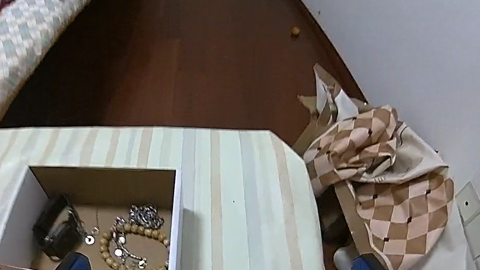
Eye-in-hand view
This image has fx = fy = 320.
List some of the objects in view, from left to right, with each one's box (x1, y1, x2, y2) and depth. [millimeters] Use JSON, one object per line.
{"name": "black watch", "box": [32, 195, 84, 261], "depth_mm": 294}
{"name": "silver chain", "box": [129, 203, 164, 229], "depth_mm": 345}

